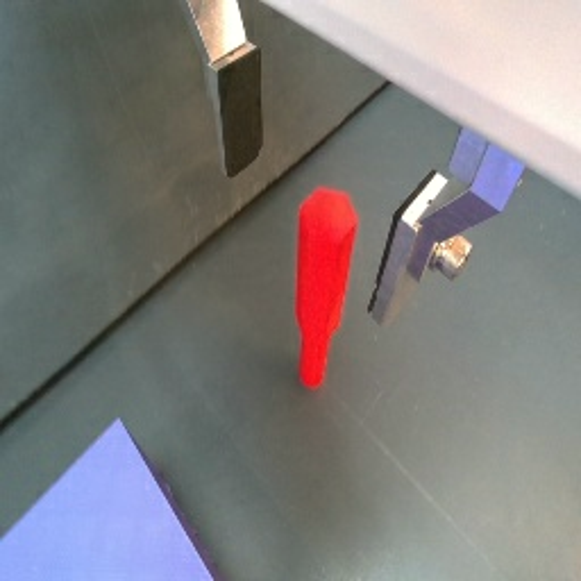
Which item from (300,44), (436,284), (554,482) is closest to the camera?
(554,482)

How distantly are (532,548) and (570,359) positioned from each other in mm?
97

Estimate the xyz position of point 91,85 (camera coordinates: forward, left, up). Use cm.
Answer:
(21.2, 11.5, 9.4)

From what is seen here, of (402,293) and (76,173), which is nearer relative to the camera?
(402,293)

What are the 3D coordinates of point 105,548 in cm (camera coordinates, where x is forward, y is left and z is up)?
(12.6, 6.4, -6.9)

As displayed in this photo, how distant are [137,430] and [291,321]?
0.10 meters

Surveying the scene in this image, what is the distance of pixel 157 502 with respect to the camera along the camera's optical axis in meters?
0.13

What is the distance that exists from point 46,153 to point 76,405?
0.362ft

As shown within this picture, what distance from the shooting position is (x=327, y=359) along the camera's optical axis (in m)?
0.22

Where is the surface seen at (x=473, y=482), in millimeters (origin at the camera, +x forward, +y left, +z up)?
(188, -101, -76)

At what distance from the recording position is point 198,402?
208 millimetres

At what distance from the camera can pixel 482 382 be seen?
21.4cm

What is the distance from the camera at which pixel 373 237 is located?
267mm

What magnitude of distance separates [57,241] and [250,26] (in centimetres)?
17.9

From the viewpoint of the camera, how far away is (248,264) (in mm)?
255

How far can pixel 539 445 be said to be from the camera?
197 mm

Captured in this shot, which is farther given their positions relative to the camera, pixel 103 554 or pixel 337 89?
pixel 337 89

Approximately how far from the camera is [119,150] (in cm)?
22.2

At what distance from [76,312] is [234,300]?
9.6 cm

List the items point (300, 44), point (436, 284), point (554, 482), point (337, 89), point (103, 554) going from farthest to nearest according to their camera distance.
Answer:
point (337, 89) > point (300, 44) > point (436, 284) > point (554, 482) > point (103, 554)

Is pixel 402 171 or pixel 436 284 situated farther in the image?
pixel 402 171

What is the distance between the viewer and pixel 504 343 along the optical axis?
0.23m

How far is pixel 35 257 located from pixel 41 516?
116 mm
